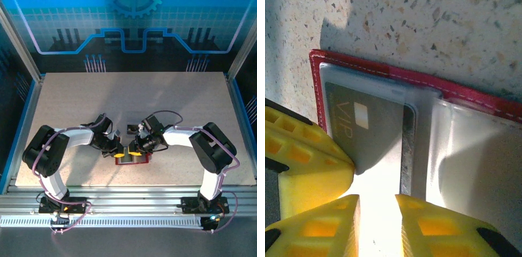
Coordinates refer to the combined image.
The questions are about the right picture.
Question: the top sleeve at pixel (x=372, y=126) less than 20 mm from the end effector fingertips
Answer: No.

